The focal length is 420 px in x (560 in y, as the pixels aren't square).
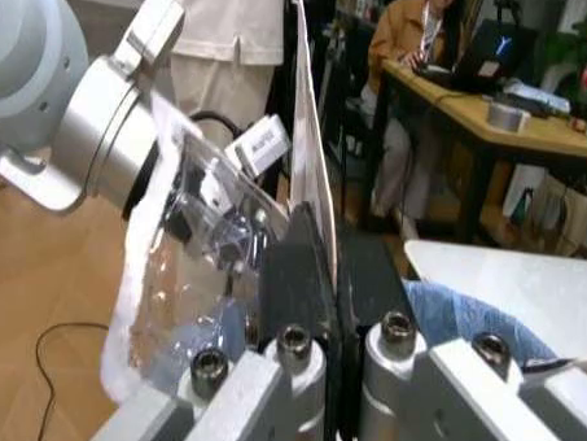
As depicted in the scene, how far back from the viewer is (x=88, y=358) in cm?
136.3

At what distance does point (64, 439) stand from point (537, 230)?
2552 millimetres

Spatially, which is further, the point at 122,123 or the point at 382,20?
the point at 382,20

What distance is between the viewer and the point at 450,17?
2.270 meters

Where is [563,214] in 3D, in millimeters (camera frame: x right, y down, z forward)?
(1407, -23, 2269)

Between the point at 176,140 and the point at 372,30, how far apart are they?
254.0 centimetres

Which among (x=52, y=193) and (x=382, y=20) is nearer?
(x=52, y=193)

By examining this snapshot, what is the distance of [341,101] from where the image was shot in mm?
2531

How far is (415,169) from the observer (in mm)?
2283

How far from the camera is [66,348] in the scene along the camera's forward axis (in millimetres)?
1377

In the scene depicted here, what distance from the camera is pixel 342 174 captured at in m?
2.613

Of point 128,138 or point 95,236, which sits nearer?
point 128,138

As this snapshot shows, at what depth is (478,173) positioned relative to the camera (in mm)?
1430

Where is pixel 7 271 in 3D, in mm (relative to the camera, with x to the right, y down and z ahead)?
(-1147, 153, 1610)

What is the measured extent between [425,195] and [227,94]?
1595 mm

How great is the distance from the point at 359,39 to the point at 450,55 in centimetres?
55.4

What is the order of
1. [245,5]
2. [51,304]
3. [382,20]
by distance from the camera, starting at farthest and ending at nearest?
[382,20] → [51,304] → [245,5]

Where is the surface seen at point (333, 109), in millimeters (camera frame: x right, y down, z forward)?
(243, -515, 2637)

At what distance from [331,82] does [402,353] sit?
262.3 cm

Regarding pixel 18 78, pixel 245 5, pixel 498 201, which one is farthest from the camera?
pixel 498 201

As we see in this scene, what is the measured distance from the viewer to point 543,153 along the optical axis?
1.418m

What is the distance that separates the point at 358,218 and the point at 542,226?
1059mm

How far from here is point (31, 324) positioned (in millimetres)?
1421
